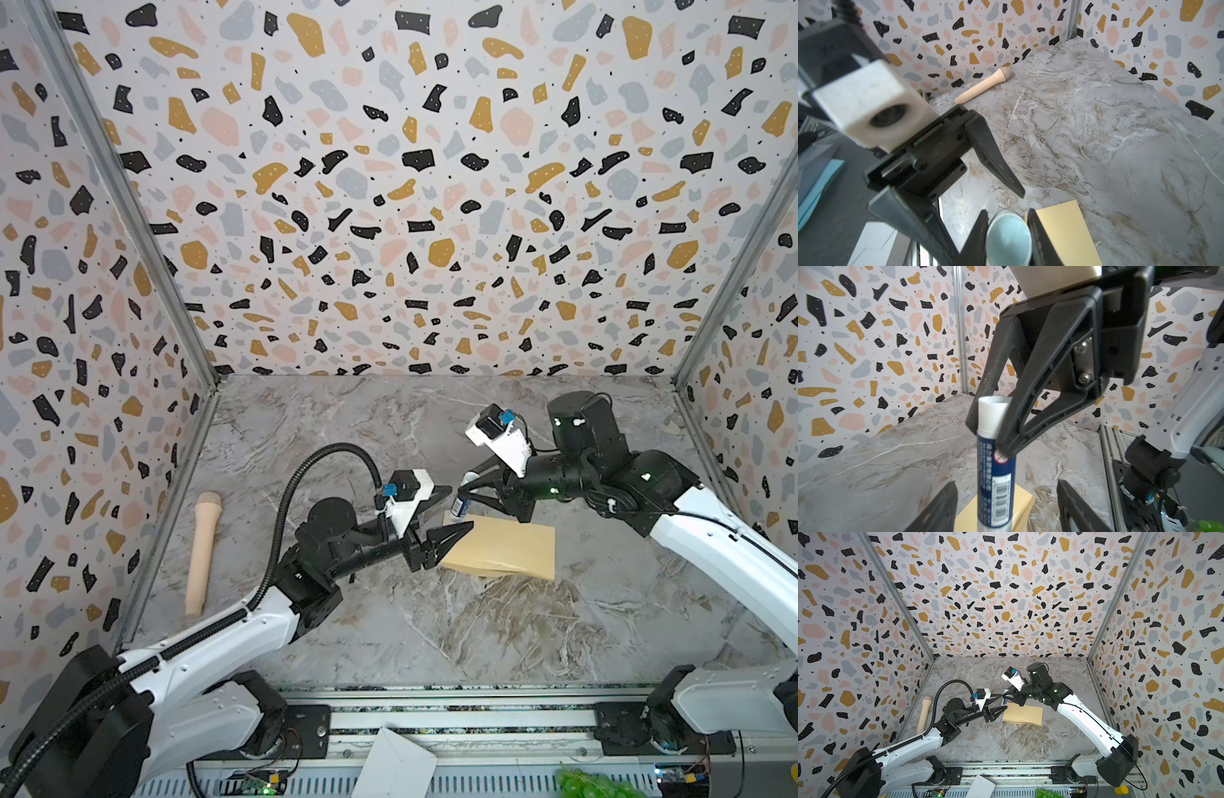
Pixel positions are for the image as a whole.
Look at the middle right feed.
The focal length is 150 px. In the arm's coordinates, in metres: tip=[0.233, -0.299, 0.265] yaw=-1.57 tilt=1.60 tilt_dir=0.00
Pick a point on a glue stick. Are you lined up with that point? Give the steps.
Glue stick: at (996, 473)
Where the gripper would land if lowered straight down: (1007, 492)
Error right in the picture ≈ -0.006 m
Error up in the picture ≈ -0.003 m
Picture right, in the arm's axes = (cos(yaw), sin(yaw)) = (cos(-1.57), sin(-1.57)) = (0.001, -1.000)
Picture up, in the arm's axes = (-sin(yaw), cos(yaw)) = (1.000, 0.001)
Move = error right * picture right + error up * picture up = -0.006 * (0.001, -1.000) + (-0.003) * (1.000, 0.001) = (-0.003, 0.006) m
New position = tip + move = (0.233, -0.299) + (-0.003, 0.006) = (0.230, -0.293) m
Distance to move = sqrt((-0.003)^2 + 0.006^2) = 0.007 m
Lined up (within 0.02 m)? 0.007 < 0.02, so yes
